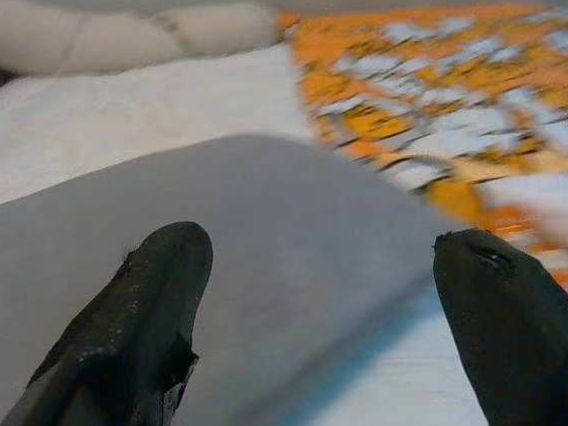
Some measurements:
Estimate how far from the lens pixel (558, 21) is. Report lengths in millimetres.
Its depth is about 1008 mm.
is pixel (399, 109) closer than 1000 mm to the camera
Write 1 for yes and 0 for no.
1
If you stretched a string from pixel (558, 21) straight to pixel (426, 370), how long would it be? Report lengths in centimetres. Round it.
It's about 110 cm.
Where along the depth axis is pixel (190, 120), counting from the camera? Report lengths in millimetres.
676 mm.
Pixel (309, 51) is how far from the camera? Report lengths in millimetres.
Estimated at 895 mm.
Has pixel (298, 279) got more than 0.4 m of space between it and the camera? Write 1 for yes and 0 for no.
0
